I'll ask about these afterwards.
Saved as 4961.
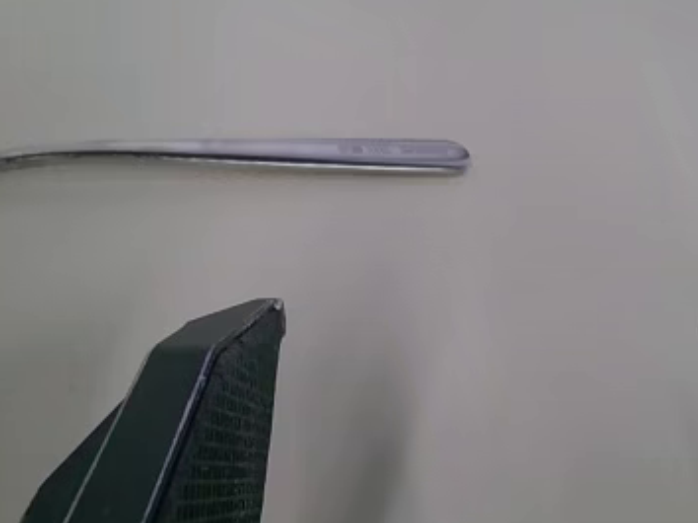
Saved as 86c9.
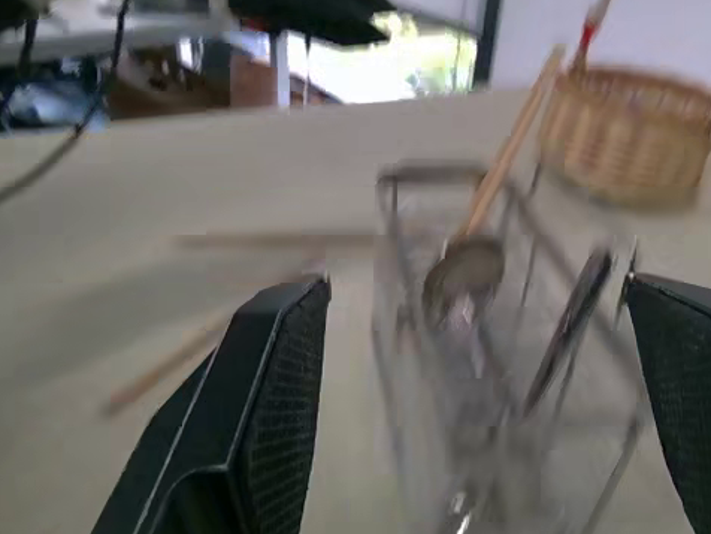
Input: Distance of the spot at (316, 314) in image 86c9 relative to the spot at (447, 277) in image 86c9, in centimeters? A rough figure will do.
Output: Estimated: 25 centimeters.
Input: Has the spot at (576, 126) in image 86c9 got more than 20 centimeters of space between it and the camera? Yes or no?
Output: Yes
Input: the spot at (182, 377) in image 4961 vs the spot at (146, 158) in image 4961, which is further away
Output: The spot at (146, 158) in image 4961.
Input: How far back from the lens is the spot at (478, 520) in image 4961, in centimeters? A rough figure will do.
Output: The depth is 13 centimeters.
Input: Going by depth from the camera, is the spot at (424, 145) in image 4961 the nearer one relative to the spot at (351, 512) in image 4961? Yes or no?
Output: No
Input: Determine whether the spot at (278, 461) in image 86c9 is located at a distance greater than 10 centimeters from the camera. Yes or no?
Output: No
